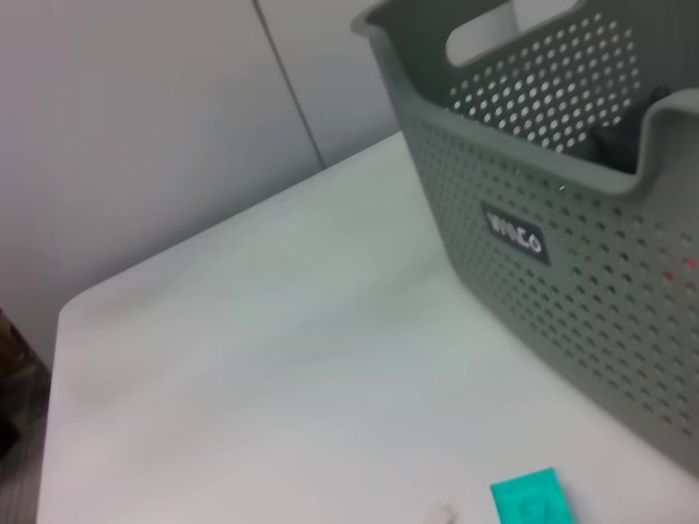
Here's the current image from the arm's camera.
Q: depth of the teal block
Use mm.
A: 305
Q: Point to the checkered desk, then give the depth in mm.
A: not in the image
